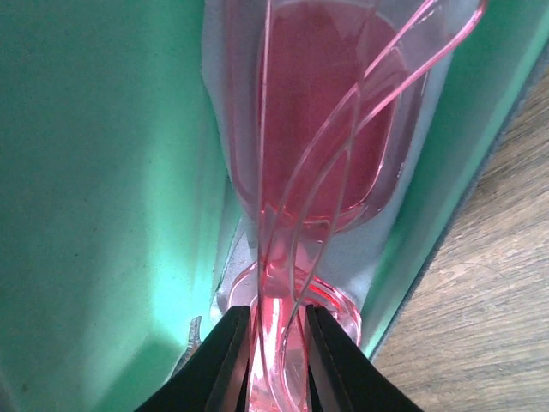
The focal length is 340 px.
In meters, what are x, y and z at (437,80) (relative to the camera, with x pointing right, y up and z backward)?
(0.037, 0.028, -0.074)

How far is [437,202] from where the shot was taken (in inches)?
3.32

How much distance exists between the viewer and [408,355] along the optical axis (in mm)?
118

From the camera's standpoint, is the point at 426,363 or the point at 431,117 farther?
the point at 426,363

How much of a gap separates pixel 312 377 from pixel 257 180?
0.170ft

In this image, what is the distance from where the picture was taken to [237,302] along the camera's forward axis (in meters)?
0.110

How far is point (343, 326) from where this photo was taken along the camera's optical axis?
0.106 metres

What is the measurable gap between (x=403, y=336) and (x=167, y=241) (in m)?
0.087

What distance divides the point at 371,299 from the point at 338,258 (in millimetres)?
19

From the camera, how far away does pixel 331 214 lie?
9.0 centimetres

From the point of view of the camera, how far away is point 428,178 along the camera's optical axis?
0.083 meters

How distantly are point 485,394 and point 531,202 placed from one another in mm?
71

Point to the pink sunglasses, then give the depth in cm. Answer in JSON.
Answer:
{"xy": [320, 128], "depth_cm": 8.2}

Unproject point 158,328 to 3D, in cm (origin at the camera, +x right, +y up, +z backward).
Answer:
(-4.2, -4.5, -12.2)

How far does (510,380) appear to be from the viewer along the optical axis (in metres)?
0.105

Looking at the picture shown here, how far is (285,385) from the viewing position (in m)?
0.114

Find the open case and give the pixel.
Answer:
(103, 172)

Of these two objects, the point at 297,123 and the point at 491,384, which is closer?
the point at 297,123
